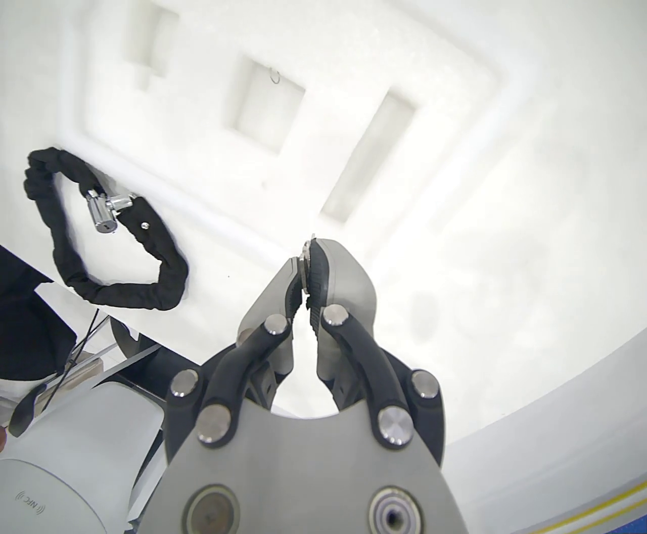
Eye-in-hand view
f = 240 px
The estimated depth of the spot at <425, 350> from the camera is 0.27m.
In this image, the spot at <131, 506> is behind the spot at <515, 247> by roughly 0.17m.
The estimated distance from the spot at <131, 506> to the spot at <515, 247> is 0.66m.
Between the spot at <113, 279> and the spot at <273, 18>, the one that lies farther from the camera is the spot at <113, 279>.
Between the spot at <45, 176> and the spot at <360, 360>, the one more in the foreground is the spot at <360, 360>.
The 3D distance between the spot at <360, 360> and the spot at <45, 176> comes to 0.37m.
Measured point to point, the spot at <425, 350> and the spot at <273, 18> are 0.33m apart.
